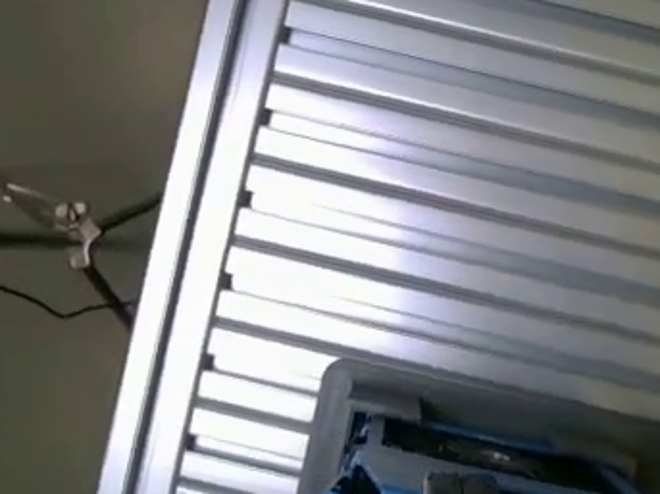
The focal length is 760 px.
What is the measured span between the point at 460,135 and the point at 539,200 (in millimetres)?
48

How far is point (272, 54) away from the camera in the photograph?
1.209 feet

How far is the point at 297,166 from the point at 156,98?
0.974m

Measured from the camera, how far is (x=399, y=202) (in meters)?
0.358

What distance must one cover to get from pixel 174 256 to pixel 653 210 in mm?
228

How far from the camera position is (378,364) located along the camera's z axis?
35.6 centimetres

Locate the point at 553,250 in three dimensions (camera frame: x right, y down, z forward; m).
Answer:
(0.105, 0.002, 0.349)

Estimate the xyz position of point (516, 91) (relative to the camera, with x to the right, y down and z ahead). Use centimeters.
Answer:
(8.8, -7.3, 35.4)

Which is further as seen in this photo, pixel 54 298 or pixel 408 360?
pixel 54 298

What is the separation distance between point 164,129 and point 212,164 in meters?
0.941

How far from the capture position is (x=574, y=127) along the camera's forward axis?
13.78 inches

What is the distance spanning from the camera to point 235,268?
1.203ft

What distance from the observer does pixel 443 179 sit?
1.170 feet

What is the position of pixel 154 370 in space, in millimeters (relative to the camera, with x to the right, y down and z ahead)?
(-84, 60, 371)

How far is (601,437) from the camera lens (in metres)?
0.338

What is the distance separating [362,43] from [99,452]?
3.499ft

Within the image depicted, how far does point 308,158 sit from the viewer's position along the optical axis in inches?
14.36

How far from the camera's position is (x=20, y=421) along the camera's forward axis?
4.200 feet

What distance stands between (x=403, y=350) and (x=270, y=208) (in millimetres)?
93

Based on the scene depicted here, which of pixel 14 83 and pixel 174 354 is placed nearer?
pixel 174 354

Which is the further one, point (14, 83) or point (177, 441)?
point (14, 83)
